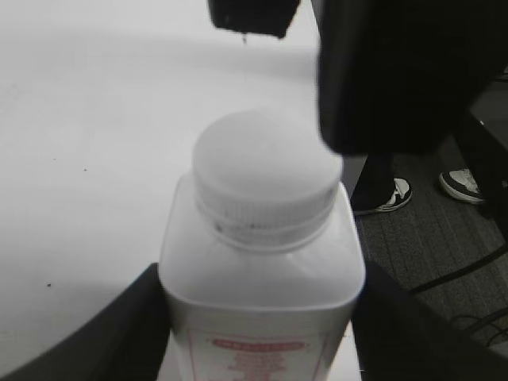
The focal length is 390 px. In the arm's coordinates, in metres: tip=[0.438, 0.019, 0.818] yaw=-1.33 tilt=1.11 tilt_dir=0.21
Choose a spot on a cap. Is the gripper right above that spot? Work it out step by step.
Cap: at (267, 175)
Spot straight below the gripper: (262, 292)
Error right in the picture ~ -0.003 m
Error up in the picture ~ 0.008 m
Picture right, in the arm's axes = (cos(yaw), sin(yaw)) = (cos(-1.33), sin(-1.33)) = (0.238, -0.971)
Picture up, in the arm's axes = (-sin(yaw), cos(yaw)) = (0.971, 0.238)
Move = error right * picture right + error up * picture up = -0.003 * (0.238, -0.971) + 0.008 * (0.971, 0.238) = (0.007, 0.005) m
New position = tip + move = (0.438, 0.019) + (0.007, 0.005) = (0.445, 0.024) m
Length of the move = sqrt(0.007**2 + 0.005**2) = 0.009 m
Lined up (within 0.02 m)? 0.009 < 0.02, so yes
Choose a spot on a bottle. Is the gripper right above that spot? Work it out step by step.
Bottle: at (262, 279)
Spot straight below the gripper: (262, 292)
Error right in the picture ~ -0.002 m
Error up in the picture ~ -0.008 m (as if seen from straight overhead; perspective puts the point's pixel above the landing spot)
Picture right, in the arm's axes = (cos(yaw), sin(yaw)) = (cos(-1.33), sin(-1.33)) = (0.238, -0.971)
Picture up, in the arm's axes = (-sin(yaw), cos(yaw)) = (0.971, 0.238)
Move = error right * picture right + error up * picture up = -0.002 * (0.238, -0.971) + (-0.008) * (0.971, 0.238) = (-0.008, 0.000) m
New position = tip + move = (0.438, 0.019) + (-0.008, 0.000) = (0.430, 0.019) m
Length of the move = sqrt((-0.008)**2 + 0.000**2) = 0.008 m
Lined up (within 0.02 m)? 0.008 < 0.02, so yes
